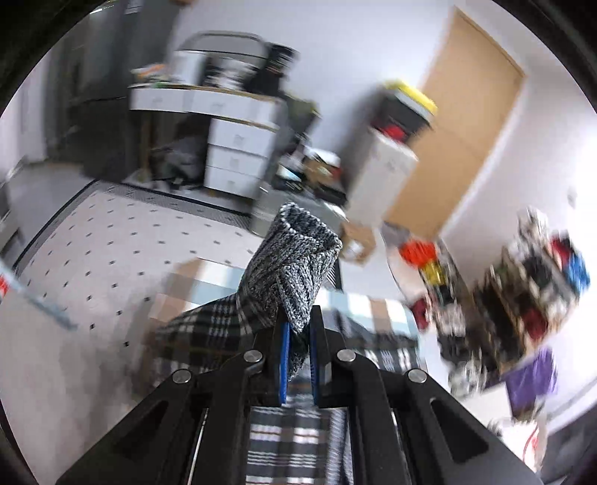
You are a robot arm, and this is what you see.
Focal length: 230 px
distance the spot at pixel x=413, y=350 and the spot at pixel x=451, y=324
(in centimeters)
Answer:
111.6 centimeters
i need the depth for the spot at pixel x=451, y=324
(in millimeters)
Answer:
1179 millimeters
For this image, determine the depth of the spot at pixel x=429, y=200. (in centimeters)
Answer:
183.8 centimeters
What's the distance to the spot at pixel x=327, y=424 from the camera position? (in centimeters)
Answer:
28.3 centimeters
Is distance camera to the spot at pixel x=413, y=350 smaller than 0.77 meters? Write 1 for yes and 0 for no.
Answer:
1
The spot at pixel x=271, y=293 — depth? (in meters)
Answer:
0.121 meters
